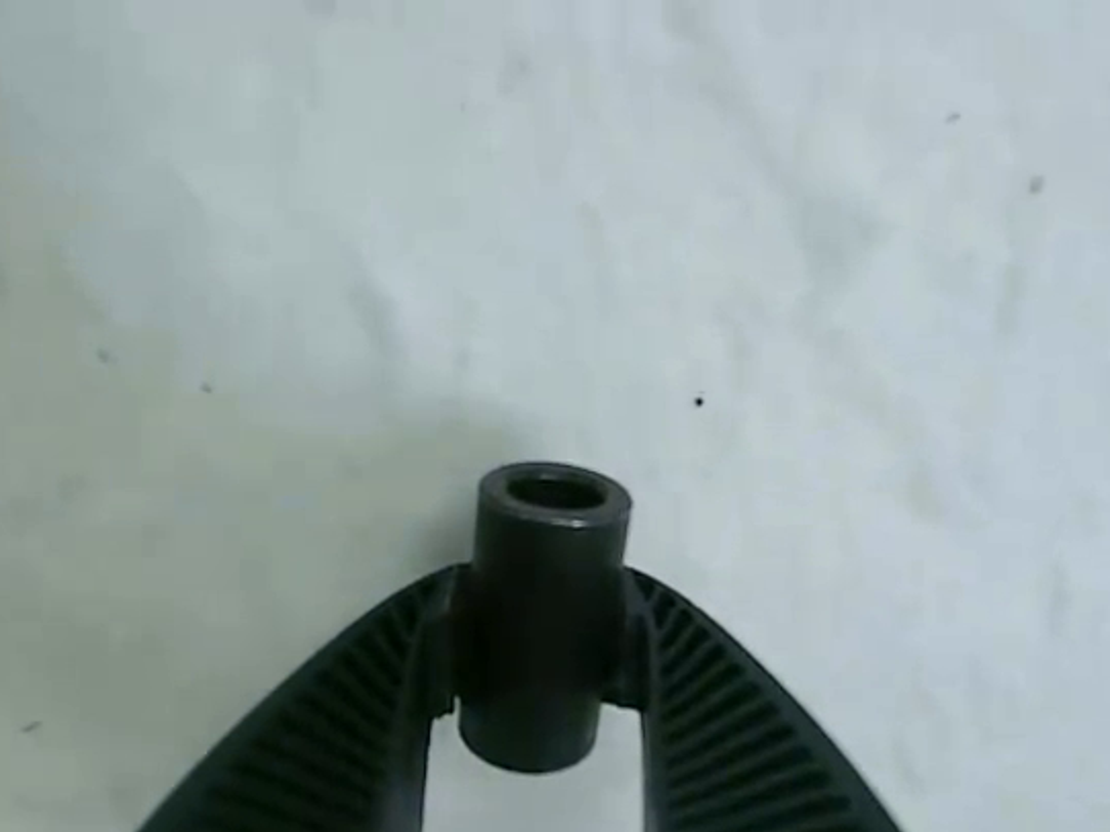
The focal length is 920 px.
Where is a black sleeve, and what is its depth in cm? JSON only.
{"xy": [551, 533], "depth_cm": 11.0}
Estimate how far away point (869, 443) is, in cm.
12.9
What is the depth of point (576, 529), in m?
0.110
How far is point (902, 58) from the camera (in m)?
0.120
